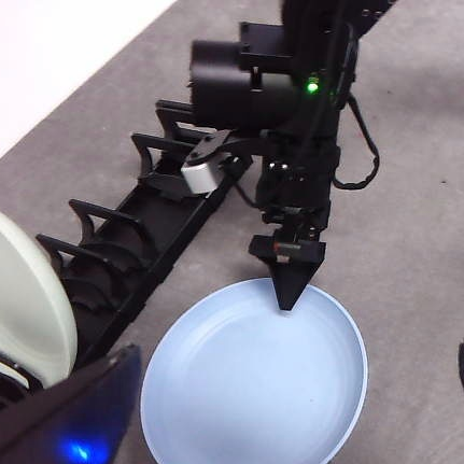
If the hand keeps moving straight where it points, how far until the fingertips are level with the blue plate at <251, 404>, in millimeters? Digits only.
245
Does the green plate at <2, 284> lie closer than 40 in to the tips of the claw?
Yes
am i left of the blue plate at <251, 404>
No
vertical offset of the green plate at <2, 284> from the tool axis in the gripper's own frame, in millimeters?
down by 113
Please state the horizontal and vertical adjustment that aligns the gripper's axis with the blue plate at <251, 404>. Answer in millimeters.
left by 44, down by 199
